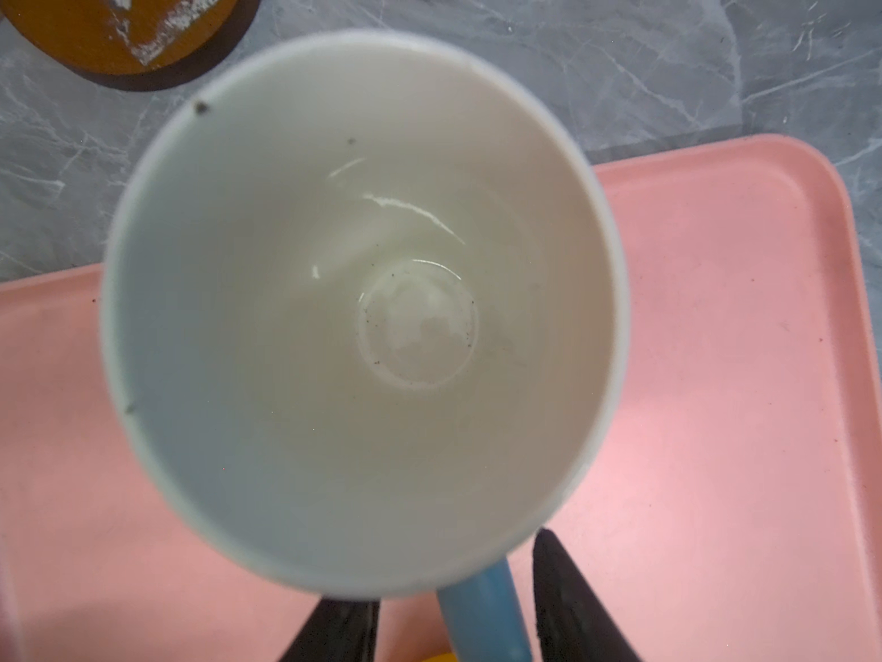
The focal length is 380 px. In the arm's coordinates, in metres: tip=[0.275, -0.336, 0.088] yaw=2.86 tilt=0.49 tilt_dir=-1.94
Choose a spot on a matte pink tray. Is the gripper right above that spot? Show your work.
Matte pink tray: at (754, 414)
Going straight down, the gripper lands at: (455, 556)
Gap right in the picture ≈ 0.135 m
Gap up in the picture ≈ 0.019 m
Picture right, in the arm's axes = (cos(yaw), sin(yaw)) = (cos(2.86), sin(2.86)) = (-0.961, 0.278)
Picture up, in the arm's axes = (-sin(yaw), cos(yaw)) = (-0.278, -0.961)
Move = gap right · picture right + gap up · picture up = 0.135 · (-0.961, 0.278) + 0.019 · (-0.278, -0.961) = (-0.135, 0.019) m
New position = tip + move = (0.275, -0.336) + (-0.135, 0.019) = (0.140, -0.317) m
Distance to move = √((-0.135)² + 0.019²) = 0.136 m
Lined up (within 0.02 m)? 0.136 ≥ 0.02, so no
